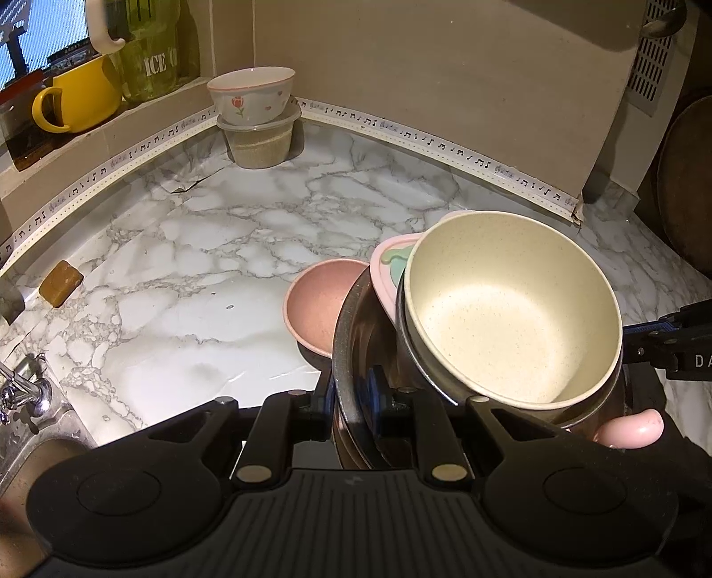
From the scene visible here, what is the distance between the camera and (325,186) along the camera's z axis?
0.396m

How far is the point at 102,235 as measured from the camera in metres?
0.321

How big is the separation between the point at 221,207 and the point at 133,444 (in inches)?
13.62

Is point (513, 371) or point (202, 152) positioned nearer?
point (513, 371)

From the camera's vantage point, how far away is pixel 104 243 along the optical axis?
31.5 centimetres

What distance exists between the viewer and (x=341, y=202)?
1.232ft

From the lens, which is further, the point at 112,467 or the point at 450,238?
the point at 450,238

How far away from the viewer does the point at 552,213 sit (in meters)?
0.317

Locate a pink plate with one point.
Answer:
[387, 267]

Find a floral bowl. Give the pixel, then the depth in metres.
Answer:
(252, 96), 0.318 metres

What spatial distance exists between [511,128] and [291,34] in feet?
1.023

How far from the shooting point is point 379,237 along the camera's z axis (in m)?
0.342

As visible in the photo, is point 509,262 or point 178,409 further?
point 178,409

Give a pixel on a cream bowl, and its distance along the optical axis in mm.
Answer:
(512, 311), 177 mm

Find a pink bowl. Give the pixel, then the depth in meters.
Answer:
(312,307), 0.222 meters

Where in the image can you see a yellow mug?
[80, 96]

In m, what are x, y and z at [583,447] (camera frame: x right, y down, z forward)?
(0.055, 0.036, 0.059)

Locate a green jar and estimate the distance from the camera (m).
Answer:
[151,54], 0.268 m

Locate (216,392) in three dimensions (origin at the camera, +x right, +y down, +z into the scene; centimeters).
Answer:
(-10.0, 7.2, 22.7)

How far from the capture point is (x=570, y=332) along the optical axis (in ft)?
0.508

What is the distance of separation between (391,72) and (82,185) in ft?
1.280

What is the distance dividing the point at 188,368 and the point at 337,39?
0.402 meters

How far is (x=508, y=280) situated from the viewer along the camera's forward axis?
0.182 metres
